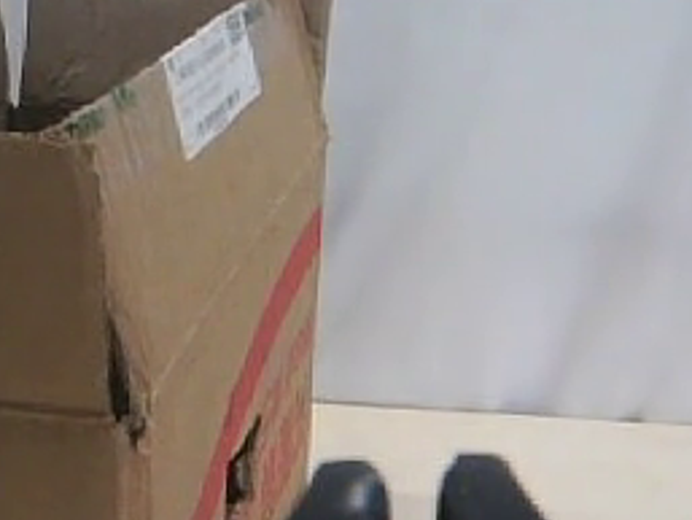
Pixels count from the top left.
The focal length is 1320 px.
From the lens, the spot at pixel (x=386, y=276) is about 67.3 centimetres away.
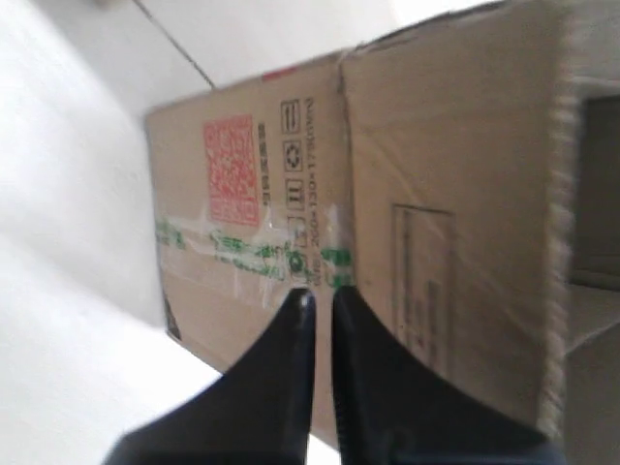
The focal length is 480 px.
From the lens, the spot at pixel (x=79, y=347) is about 26.6 centimetres away.
